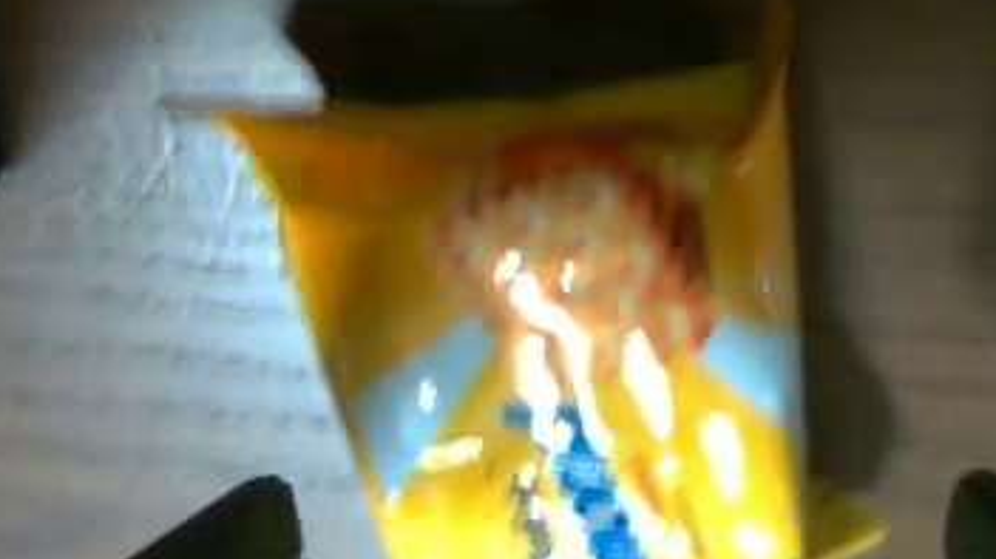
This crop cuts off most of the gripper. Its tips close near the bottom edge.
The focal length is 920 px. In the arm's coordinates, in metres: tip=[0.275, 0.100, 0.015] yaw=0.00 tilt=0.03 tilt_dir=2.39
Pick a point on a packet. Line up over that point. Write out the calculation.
Packet: at (563, 384)
Spot straight below the gripper: (609, 528)
Error right in the picture ≈ -0.005 m
Error up in the picture ≈ 0.019 m
Picture right, in the arm's axes = (cos(yaw), sin(yaw)) = (cos(0.00), sin(0.00)) = (1.000, 0.000)
Picture up, in the arm's axes = (-sin(yaw), cos(yaw)) = (0.000, 1.000)
Move = error right × picture right + error up × picture up = -0.005 × (1.000, 0.000) + 0.019 × (0.000, 1.000) = (-0.005, 0.019) m
New position = tip + move = (0.275, 0.100) + (-0.005, 0.019) = (0.270, 0.119) m
Length of the move = √((-0.005)² + 0.019²) = 0.01965 m
Lined up before the move (within 0.02 m)? 0.01965 < 0.02, so yes
